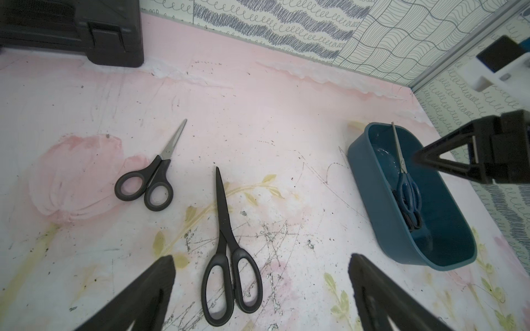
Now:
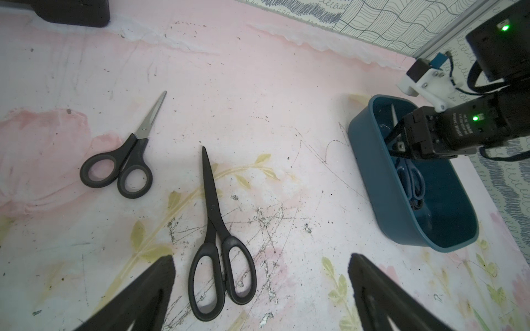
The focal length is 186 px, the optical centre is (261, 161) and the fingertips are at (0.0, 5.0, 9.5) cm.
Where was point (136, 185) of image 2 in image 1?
[159, 200]
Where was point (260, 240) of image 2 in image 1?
[266, 254]
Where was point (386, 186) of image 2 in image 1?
[384, 206]
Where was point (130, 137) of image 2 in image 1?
[156, 158]
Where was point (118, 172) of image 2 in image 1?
[144, 188]
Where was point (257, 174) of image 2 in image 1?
[263, 192]
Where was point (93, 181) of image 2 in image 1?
[125, 195]
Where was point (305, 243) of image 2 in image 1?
[308, 258]
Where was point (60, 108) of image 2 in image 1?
[101, 133]
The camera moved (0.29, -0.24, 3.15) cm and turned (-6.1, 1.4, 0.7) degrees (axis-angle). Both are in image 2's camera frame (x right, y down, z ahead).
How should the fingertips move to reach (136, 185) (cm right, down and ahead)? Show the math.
Match in image 1: (159, 200)
Lens distortion: small
With the camera's turn undone = (159, 200) rotated by (6.1, -1.4, -0.7) degrees = (155, 181)
Shift in x = 155 − 136 = 19 px
Pixels from centre = 155 − 261 = -106 px
Depth = (focal length × move right − pixels from centre × move ahead) ÷ shift = (186 × 0.29 − (-106) × 3.15) ÷ 19 = (53.94 − (-333.9)) ÷ 19 = 387.84 ÷ 19 = 20.4 cm
Right of the camera = (x − centre x) × depth ÷ focal length = (136 − 261) × 20.4 ÷ 186 = -13.7 cm
Down from the camera = (y − centre y) × depth ÷ focal length = (185 − 161) × 20.4 ÷ 186 = 2.6 cm
Offset = (right, down, depth) − fingertips = (-13.7, 2.6, 20.4) − (0.0, 5.0, 9.5) = (-13.7, -2.4, 10.9) cm
Would closing now pinch that exact spot? no
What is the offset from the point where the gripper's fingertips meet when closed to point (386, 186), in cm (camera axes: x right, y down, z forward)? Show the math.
Match in image 1: (384, 206)
Lens distortion: small, but non-square pixels can throw off triangulation
Depth ≈ 28.2 cm
Right of the camera = (x − centre x) × depth ÷ focal length = (386 − 261) × 28.2 ÷ 186 = 19.0 cm
Down from the camera = (y − centre y) × depth ÷ focal length = (186 − 161) × 28.2 ÷ 186 = 3.8 cm
Offset = (right, down, depth) − fingertips = (19.0, 3.8, 28.2) − (0.0, 5.0, 9.5) = (19.0, -1.2, 18.7) cm
Would closing now pinch that exact spot? no
